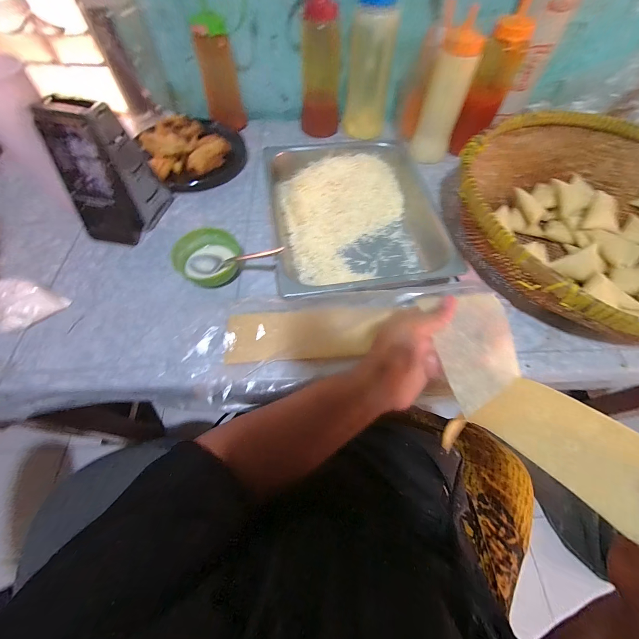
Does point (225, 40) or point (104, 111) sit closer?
point (104, 111)

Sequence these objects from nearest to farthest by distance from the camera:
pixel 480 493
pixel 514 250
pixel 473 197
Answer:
pixel 514 250 → pixel 473 197 → pixel 480 493

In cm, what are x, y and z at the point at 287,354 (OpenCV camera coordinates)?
(-4.1, 4.7, 38.3)

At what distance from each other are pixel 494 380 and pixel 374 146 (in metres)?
0.45

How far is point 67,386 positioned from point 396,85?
0.80 m

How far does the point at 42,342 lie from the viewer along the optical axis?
39.3cm

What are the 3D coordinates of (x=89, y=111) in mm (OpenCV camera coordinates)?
(-289, -262, 365)

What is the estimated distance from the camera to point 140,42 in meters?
0.53

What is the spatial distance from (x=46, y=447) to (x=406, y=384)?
1.29m

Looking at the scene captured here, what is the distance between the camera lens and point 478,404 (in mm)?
276

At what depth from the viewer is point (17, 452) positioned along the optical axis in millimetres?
1072

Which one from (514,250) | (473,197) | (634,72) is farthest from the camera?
(634,72)

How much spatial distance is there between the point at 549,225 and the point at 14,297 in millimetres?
827

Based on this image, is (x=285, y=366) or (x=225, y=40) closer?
(x=285, y=366)

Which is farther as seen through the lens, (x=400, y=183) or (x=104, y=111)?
(x=400, y=183)

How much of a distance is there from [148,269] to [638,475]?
1.950 feet

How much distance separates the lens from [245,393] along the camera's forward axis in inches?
14.40

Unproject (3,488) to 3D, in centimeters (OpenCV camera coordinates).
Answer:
(-112.8, 60.2, 105.6)

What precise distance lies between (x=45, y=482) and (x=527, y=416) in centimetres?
142.3

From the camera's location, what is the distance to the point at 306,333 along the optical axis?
384 mm

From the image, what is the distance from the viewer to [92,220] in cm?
46.0

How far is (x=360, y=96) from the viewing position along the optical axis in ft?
1.89

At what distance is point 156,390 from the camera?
37.4 centimetres
